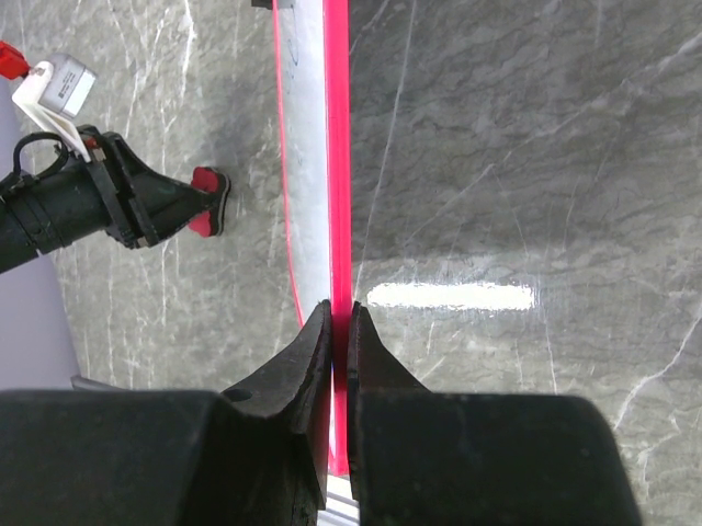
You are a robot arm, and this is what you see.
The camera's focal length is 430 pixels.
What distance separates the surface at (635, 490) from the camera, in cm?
The surface at (635, 490) sits about 28.7 cm away.

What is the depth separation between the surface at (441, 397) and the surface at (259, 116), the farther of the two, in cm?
That's about 37.2 cm.

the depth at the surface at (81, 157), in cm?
Estimated at 33.1 cm.

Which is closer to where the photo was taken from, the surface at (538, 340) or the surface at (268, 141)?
The closer one is the surface at (538, 340).

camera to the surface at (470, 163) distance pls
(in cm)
30.5 cm from the camera.

